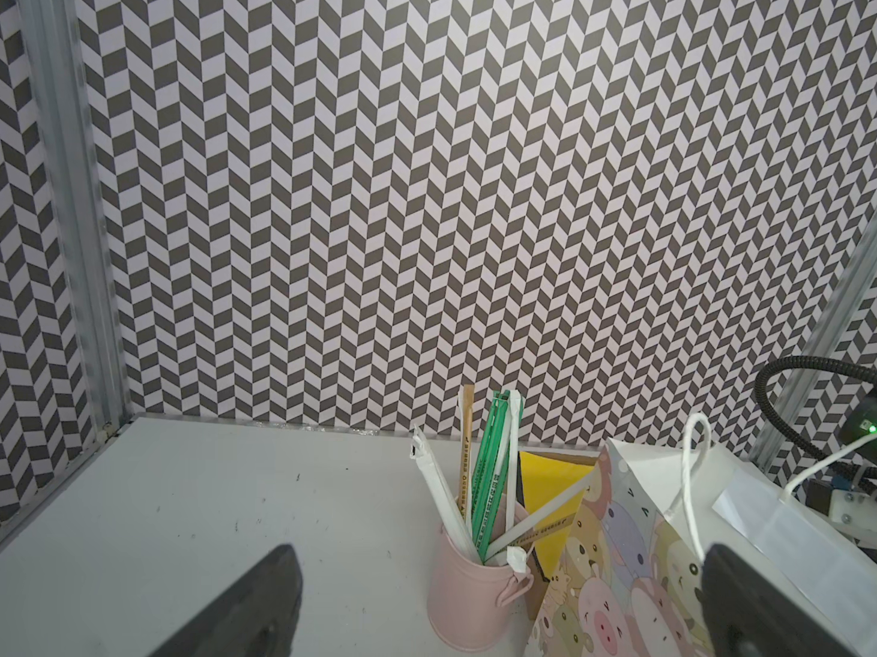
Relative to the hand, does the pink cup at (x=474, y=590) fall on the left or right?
It's left for the pink cup at (x=474, y=590).
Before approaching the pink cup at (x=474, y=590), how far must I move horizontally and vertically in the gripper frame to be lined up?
You'd move 14 mm to the left and 284 mm down.
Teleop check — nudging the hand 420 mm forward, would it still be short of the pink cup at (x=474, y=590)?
Nope.
